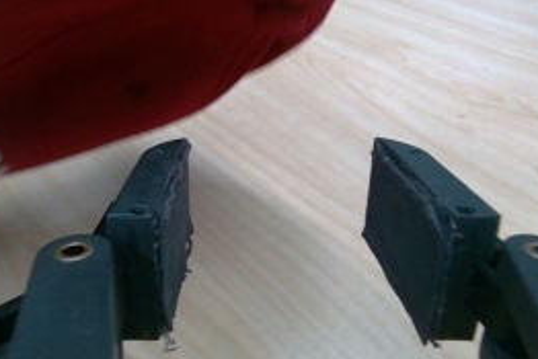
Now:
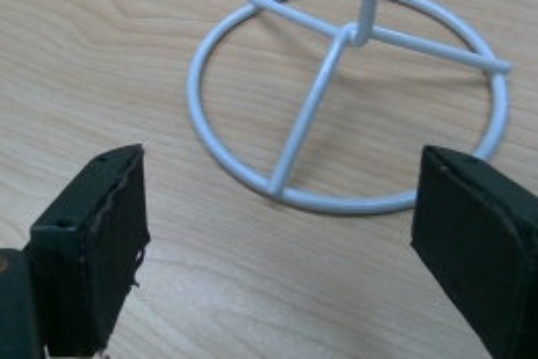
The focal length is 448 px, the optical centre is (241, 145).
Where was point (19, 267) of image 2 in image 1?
on the gripper
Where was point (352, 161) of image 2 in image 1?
out of view
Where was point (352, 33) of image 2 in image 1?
out of view
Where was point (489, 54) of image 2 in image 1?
out of view
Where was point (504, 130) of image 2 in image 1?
out of view
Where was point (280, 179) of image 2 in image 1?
out of view
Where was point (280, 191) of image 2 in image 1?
out of view
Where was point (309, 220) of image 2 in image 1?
out of view
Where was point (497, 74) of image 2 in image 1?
out of view
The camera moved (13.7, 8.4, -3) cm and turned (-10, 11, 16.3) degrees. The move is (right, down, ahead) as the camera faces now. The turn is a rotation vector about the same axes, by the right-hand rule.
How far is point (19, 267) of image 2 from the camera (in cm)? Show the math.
Same point in image 1: it moves with the camera, so can't triangulate
Estimated depth ≈ 6.5 cm
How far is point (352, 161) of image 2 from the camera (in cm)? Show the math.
Same point in image 1: out of view, so can't triangulate
Estimated depth ≈ 17.4 cm
